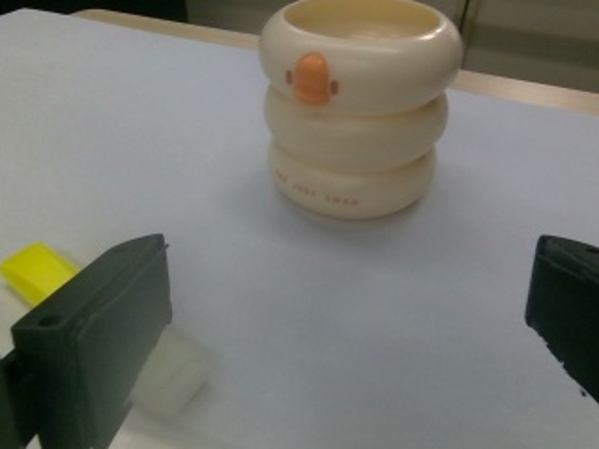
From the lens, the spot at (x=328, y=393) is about 0.160 meters away.
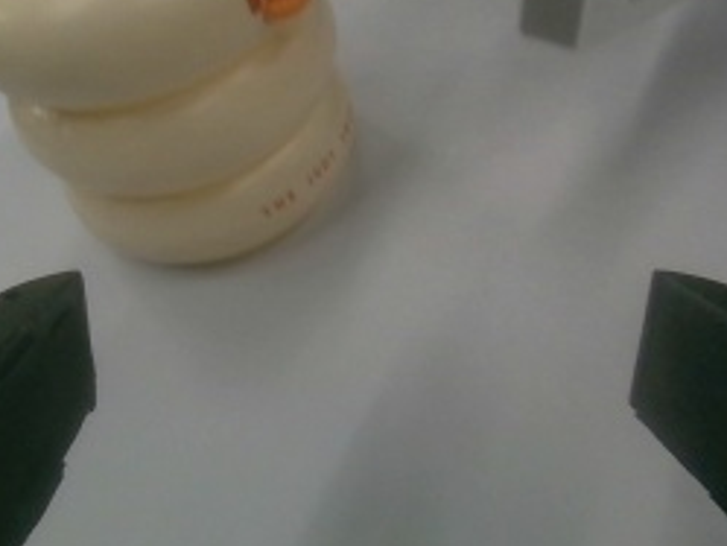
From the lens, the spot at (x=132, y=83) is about 0.144 meters away.
